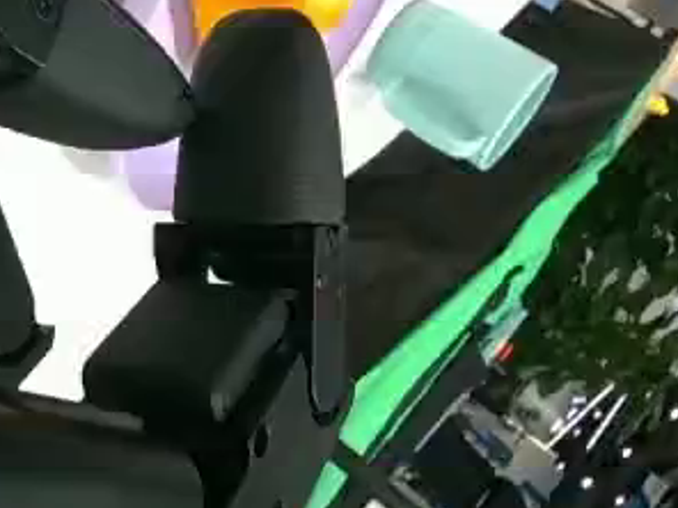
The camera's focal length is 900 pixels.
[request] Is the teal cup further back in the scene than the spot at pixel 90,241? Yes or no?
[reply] Yes.
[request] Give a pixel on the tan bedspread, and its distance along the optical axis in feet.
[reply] Not found.
